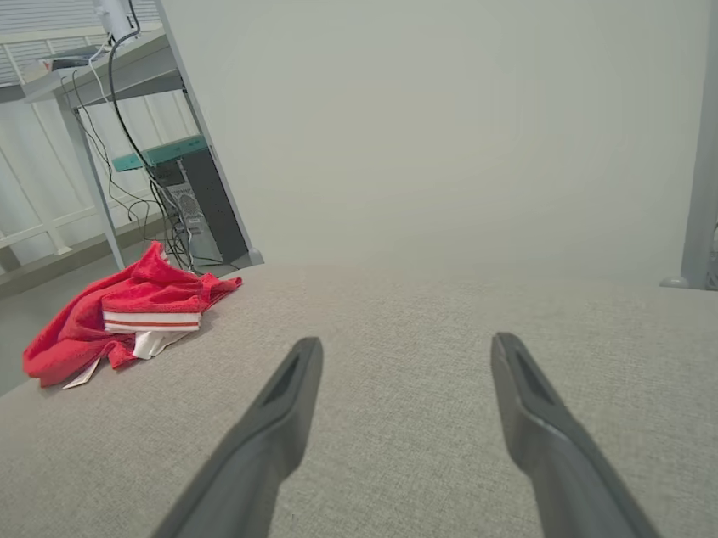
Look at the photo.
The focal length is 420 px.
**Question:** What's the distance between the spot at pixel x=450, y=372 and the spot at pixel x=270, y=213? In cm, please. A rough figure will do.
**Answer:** Roughly 85 centimetres

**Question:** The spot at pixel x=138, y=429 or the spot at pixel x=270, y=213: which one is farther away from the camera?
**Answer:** The spot at pixel x=270, y=213

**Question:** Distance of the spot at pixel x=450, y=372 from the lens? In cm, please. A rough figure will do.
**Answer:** Roughly 28 centimetres

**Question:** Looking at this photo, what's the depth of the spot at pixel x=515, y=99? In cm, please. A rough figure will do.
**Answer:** Roughly 60 centimetres

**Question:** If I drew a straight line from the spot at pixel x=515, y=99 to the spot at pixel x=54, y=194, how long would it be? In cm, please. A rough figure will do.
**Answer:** Roughly 234 centimetres

